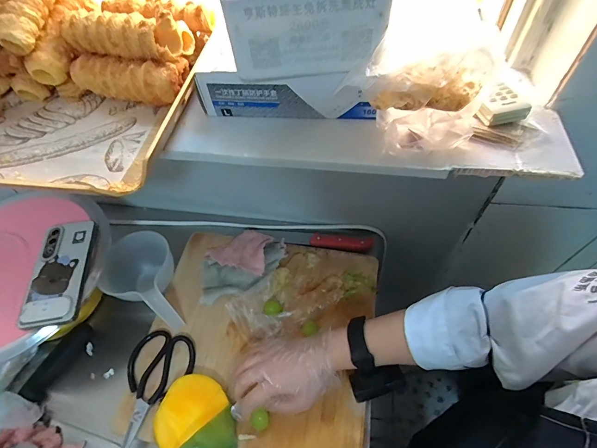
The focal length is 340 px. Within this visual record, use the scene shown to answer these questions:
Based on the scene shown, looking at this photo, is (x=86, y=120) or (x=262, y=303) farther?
(x=262, y=303)

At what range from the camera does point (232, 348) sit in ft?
1.744

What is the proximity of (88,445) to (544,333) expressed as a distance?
593mm

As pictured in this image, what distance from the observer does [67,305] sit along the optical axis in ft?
1.493

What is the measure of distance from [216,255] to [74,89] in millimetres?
320

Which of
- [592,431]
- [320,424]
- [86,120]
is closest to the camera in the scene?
[592,431]

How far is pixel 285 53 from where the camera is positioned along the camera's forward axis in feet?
1.091

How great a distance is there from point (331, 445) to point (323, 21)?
0.505 metres

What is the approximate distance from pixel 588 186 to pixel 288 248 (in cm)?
46.1

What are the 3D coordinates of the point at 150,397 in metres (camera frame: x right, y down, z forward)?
(-0.218, 0.257, 0.499)

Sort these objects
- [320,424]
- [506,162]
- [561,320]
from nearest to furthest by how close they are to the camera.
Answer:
[561,320] → [506,162] → [320,424]

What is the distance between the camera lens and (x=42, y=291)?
0.469 metres

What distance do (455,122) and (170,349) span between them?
50.6 centimetres

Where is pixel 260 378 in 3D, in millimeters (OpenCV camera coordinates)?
(-50, 202, 442)

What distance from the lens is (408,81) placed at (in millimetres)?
321

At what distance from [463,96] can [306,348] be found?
1.153 ft

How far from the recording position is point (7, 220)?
1.867ft

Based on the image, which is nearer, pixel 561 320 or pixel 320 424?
pixel 561 320

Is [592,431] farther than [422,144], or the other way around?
[422,144]

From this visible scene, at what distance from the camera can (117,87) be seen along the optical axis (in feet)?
1.349

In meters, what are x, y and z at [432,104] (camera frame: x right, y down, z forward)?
(0.134, -0.119, 0.338)

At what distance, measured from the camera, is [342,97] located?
0.375 m

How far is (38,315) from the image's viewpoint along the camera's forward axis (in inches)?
17.65
